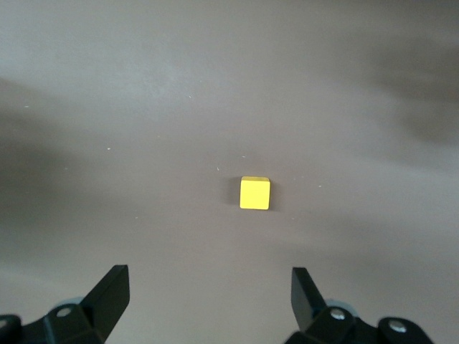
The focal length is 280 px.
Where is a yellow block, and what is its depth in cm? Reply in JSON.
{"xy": [255, 188], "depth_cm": 47.9}
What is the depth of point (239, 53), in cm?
49.2
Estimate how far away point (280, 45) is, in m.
0.483
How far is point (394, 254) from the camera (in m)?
0.514
